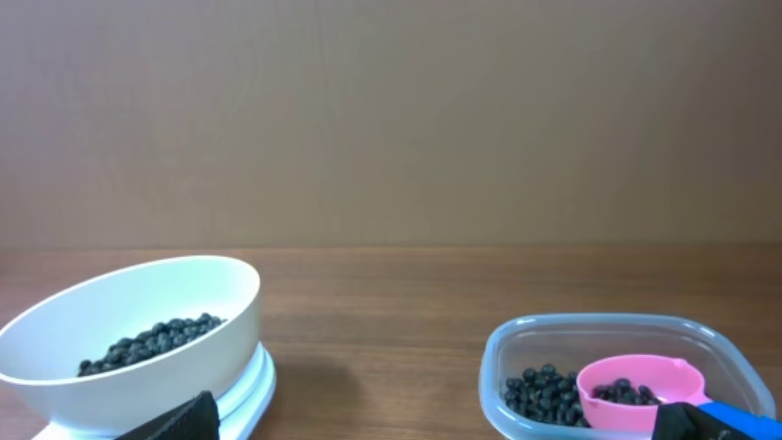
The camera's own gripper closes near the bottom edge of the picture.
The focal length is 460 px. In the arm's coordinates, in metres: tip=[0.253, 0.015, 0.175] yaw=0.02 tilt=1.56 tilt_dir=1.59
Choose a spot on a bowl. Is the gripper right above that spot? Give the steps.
Bowl: pixel (64, 332)
Where the gripper would land: below the picture
Gap right in the picture ≈ -0.296 m
Gap up in the picture ≈ 0.216 m
Picture right, in the arm's axes = (cos(yaw), sin(yaw)) = (cos(0.02), sin(0.02)) = (1.000, 0.020)
Picture up, in the arm's axes = (-sin(yaw), cos(yaw)) = (-0.020, 1.000)
Move = gap right × picture right + gap up × picture up = -0.296 × (1.000, 0.020) + 0.216 × (-0.020, 1.000) = (-0.300, 0.210) m
Goal = tip + move = (0.253, 0.015) + (-0.300, 0.210) = (-0.047, 0.225) m
Distance to move = √((-0.300)² + 0.210²) = 0.366 m
Lined up (within 0.02 m)? 0.366 ≥ 0.02, so no
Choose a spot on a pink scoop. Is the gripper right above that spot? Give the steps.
Pink scoop: pixel (676, 381)
Where the gripper would land: below the picture
Gap right in the picture ≈ 0.146 m
Gap up in the picture ≈ 0.170 m
Picture right, in the arm's axes = (cos(yaw), sin(yaw)) = (cos(0.02), sin(0.02)) = (1.000, 0.020)
Picture up, in the arm's axes = (-sin(yaw), cos(yaw)) = (-0.020, 1.000)
Move = gap right × picture right + gap up × picture up = 0.146 × (1.000, 0.020) + 0.170 × (-0.020, 1.000) = (0.143, 0.173) m
Goal = tip + move = (0.253, 0.015) + (0.143, 0.173) = (0.396, 0.188) m
Distance to move = √(0.143² + 0.173²) = 0.224 m
Lined up (within 0.02 m)? 0.224 ≥ 0.02, so no
